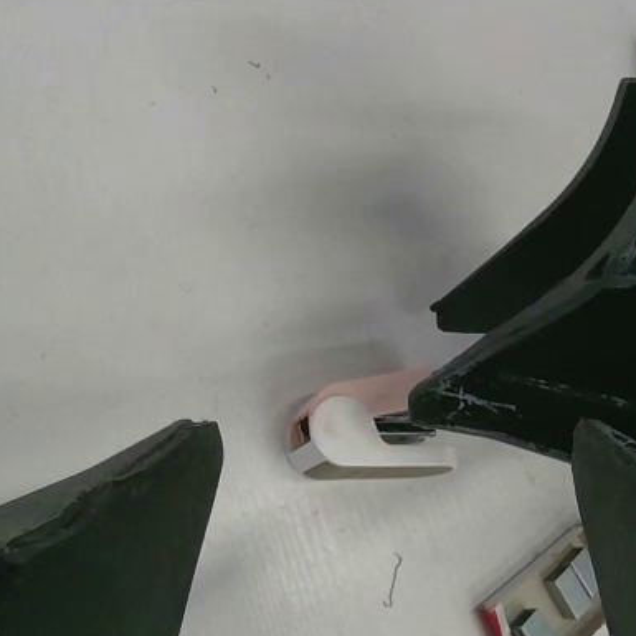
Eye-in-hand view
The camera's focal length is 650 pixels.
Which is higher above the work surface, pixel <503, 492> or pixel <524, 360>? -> pixel <524, 360>
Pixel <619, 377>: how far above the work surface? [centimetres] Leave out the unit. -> 11.0
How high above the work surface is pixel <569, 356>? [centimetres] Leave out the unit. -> 10.4
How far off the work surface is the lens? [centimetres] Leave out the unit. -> 23.3
